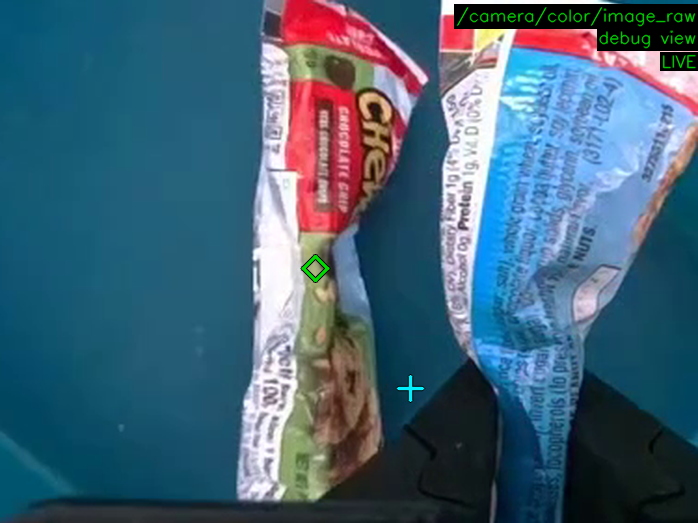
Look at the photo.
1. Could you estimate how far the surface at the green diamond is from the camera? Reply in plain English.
I'd say 12.4 centimeters.
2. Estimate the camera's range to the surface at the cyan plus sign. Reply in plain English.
It's roughly 15.9 centimeters from the lens.
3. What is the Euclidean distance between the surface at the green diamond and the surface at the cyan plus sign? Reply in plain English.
They're about 5.3 centimeters apart.
